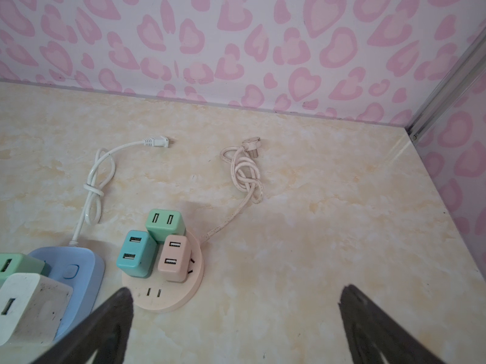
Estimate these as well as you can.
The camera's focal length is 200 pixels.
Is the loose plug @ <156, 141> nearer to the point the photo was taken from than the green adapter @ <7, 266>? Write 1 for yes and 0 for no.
0
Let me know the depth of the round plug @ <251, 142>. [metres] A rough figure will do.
0.39 metres
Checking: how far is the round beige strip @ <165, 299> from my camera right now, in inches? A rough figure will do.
9 inches
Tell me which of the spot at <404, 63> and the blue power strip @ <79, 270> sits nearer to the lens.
the blue power strip @ <79, 270>
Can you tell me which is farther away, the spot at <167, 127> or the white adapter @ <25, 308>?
the spot at <167, 127>
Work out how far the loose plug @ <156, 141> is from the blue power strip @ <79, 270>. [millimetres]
236 millimetres
